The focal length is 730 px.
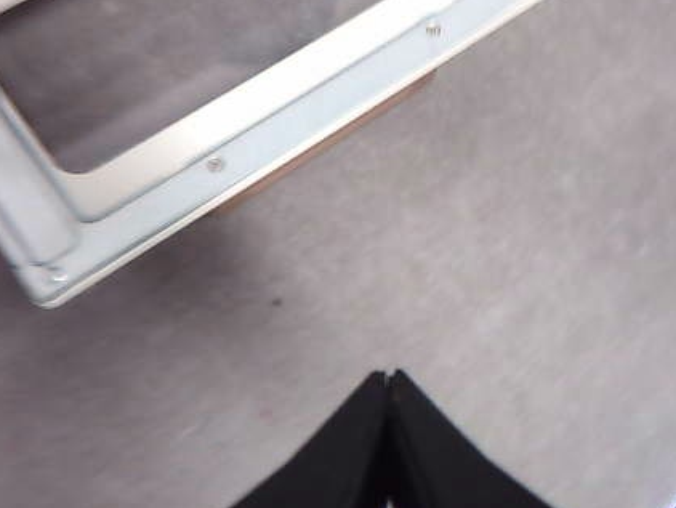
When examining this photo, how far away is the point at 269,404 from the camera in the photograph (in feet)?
1.050

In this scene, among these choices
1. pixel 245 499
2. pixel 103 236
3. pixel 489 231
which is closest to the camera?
pixel 245 499

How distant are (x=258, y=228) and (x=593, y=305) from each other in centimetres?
16.6

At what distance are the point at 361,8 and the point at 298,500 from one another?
344 millimetres

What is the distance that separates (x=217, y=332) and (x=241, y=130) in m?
0.090

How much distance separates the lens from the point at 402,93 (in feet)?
1.219

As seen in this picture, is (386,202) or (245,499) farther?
(386,202)

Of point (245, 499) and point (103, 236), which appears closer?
point (245, 499)

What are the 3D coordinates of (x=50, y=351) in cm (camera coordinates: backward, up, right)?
(-32.0, -4.2, -12.2)

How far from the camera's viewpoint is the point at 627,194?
36.8cm

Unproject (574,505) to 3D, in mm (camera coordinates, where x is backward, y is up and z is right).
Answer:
(-318, -111, 104)

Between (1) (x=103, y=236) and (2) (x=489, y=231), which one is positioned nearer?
(1) (x=103, y=236)

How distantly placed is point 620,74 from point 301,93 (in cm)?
18.7

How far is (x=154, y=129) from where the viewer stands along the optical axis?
1.173 feet

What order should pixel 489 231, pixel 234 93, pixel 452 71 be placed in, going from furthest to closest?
pixel 452 71, pixel 489 231, pixel 234 93

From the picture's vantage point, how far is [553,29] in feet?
1.302

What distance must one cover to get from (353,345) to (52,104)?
0.603ft

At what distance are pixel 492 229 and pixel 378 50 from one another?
0.103 metres

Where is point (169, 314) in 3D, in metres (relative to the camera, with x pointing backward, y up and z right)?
(-0.330, -0.027, -0.075)

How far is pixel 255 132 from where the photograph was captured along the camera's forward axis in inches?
12.28

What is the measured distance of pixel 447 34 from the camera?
1.098 ft

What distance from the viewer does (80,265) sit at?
28.7 centimetres

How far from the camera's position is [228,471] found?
1.018 feet
